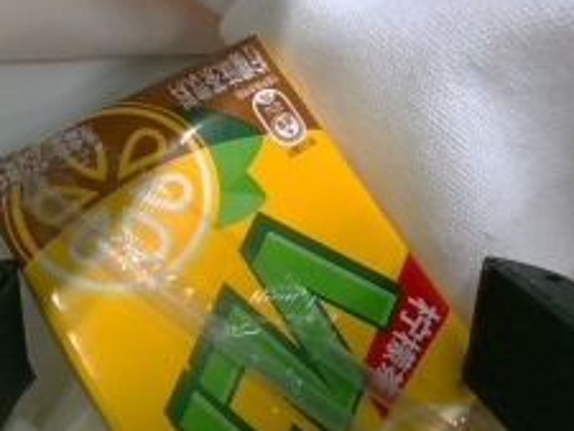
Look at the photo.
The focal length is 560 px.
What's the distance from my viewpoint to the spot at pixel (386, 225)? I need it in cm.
Approximately 11.4 centimetres
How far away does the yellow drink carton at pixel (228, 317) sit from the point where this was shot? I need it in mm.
Approximately 99 millimetres
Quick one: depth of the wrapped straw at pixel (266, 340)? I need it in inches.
Approximately 3.9 inches
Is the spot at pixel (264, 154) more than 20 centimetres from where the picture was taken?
No
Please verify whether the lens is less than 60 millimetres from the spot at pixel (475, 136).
No
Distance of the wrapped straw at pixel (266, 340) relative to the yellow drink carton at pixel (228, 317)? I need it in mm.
Approximately 8 millimetres
